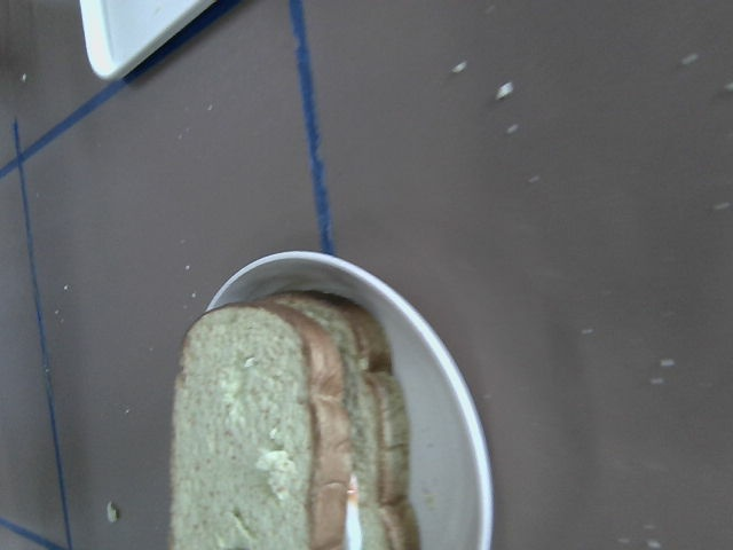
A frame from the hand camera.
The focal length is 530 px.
The surface at (592, 429) lies at roughly 212mm from the camera.
For the surface at (291, 493) versus the surface at (2, 287), closer to the camera is the surface at (291, 493).
Of the two, the surface at (70, 456) and the surface at (343, 444), the farther is the surface at (70, 456).
The surface at (107, 426) has a depth from the camera of 441mm.
By my estimate, the surface at (614, 65) is 199mm from the camera.
